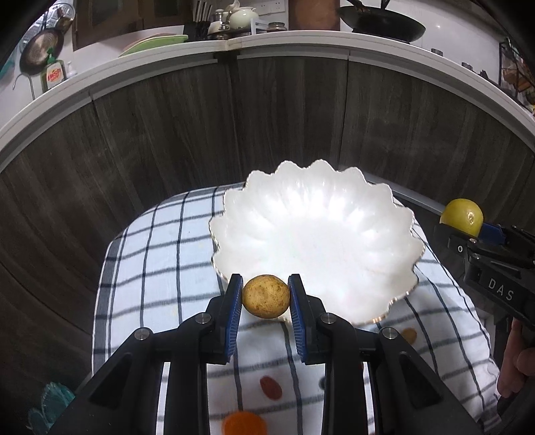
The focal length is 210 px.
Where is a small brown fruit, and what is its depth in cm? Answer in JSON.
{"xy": [265, 295], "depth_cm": 10.1}
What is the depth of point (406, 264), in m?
0.212
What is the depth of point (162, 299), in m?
0.247
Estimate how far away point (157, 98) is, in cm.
39.1
